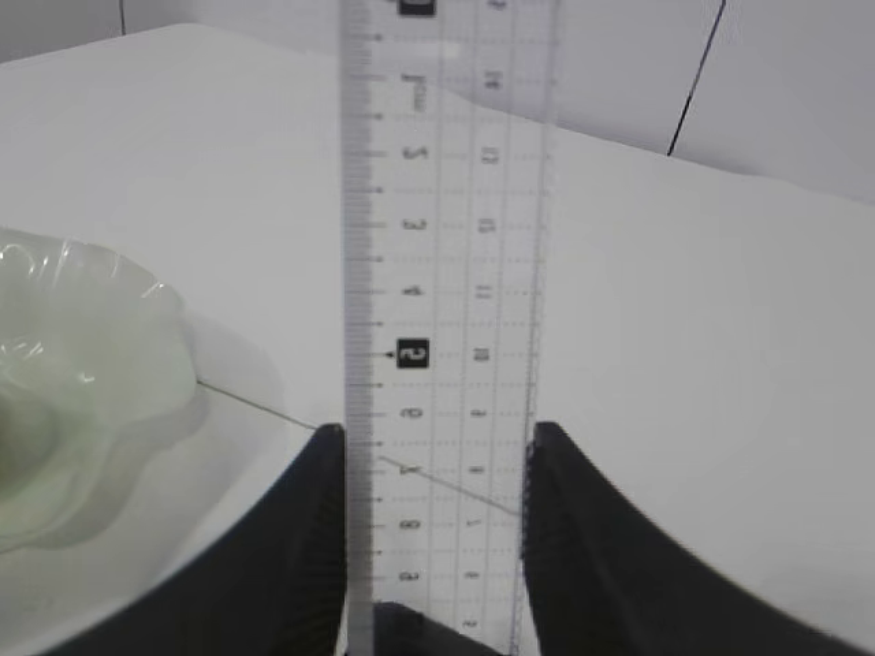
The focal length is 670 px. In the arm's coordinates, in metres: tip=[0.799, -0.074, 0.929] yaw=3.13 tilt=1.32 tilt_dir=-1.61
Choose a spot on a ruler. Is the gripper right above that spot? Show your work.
Ruler: pixel (445, 274)
Where the gripper would land: (434, 442)
Gap right in the image ≈ -0.002 m
Gap up in the image ≈ 0.007 m
Image right, in the arm's axes = (cos(yaw), sin(yaw)) = (cos(3.13), sin(3.13)) = (-1.000, 0.012)
Image up, in the arm's axes = (-sin(yaw), cos(yaw)) = (-0.012, -1.000)
Move = gap right × image right + gap up × image up = -0.002 × (-1.000, 0.012) + 0.007 × (-0.012, -1.000) = (0.002, -0.007) m
Goal = tip + move = (0.799, -0.074) + (0.002, -0.007) = (0.801, -0.081) m
Distance to move = √(0.002² + (-0.007)²) = 0.007 m
Lined up (within 0.02 m)? 0.007 < 0.02, so yes
